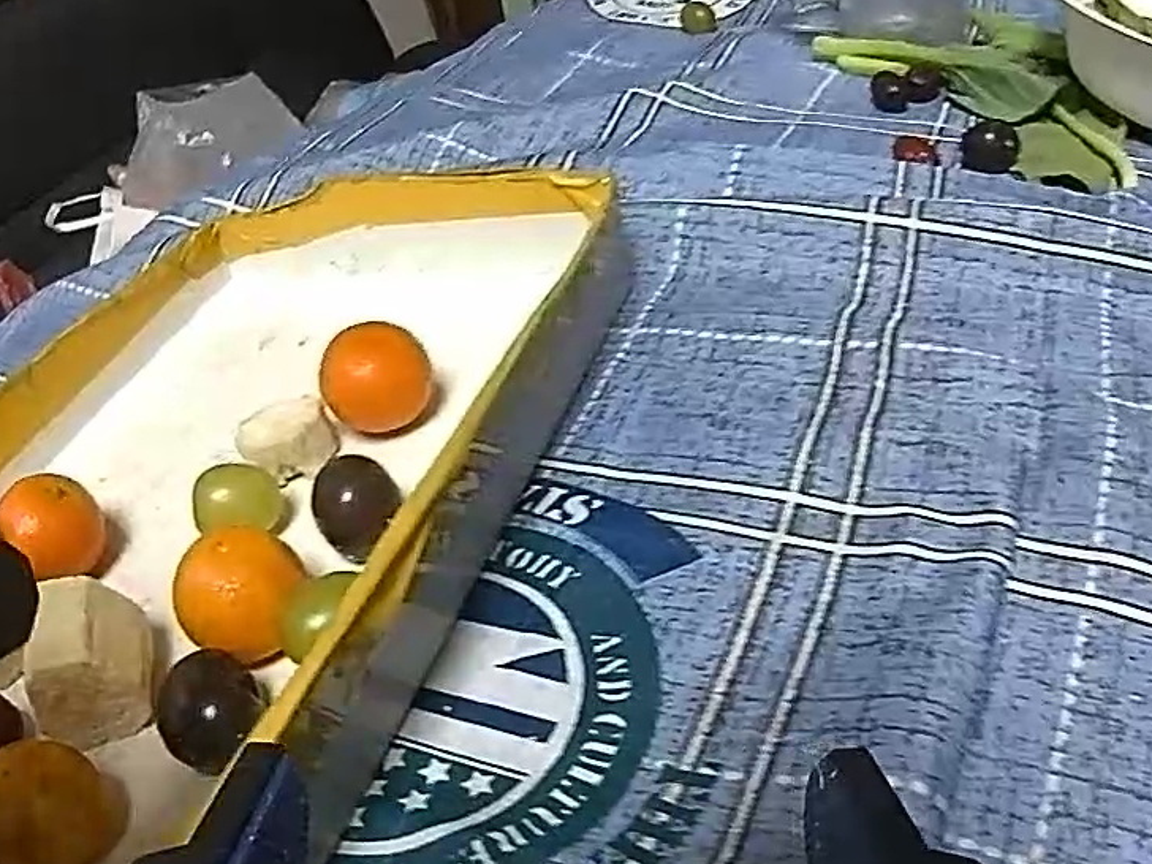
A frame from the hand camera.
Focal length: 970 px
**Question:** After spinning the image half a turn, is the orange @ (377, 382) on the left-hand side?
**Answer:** no

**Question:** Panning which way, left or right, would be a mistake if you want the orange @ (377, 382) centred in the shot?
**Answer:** right

